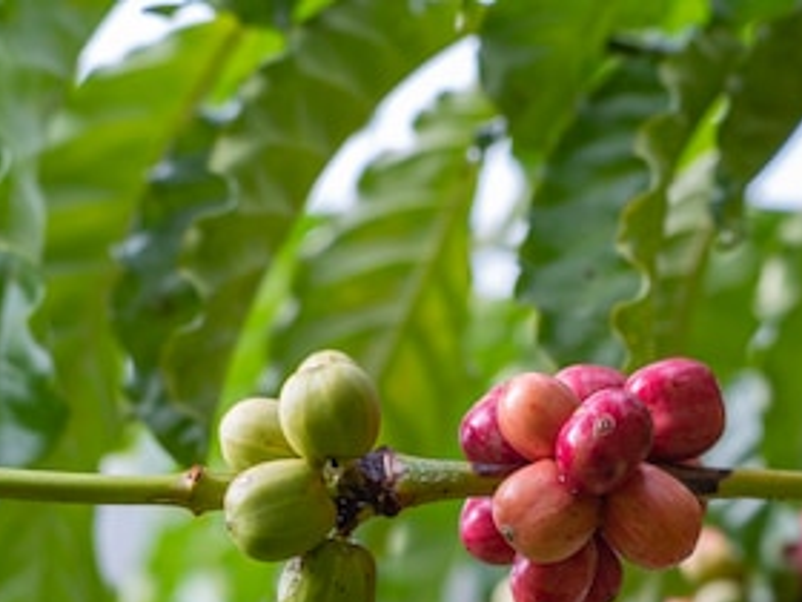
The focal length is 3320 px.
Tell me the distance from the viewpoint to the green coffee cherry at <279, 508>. 0.380 m.
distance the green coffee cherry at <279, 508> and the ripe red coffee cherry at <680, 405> 0.052 m.
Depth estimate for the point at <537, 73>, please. 0.520 m.
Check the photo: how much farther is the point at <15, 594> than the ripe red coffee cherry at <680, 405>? 0.157 m.
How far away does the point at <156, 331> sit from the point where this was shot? 0.526 m.
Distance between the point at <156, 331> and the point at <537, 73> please 0.073 m.
